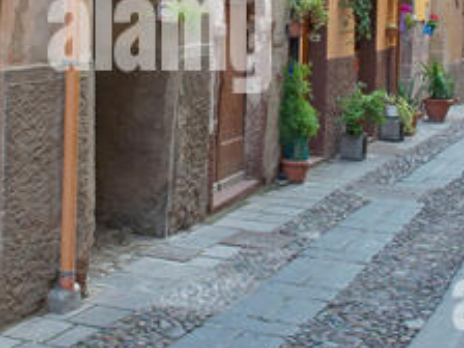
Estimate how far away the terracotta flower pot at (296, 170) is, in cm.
1019.5
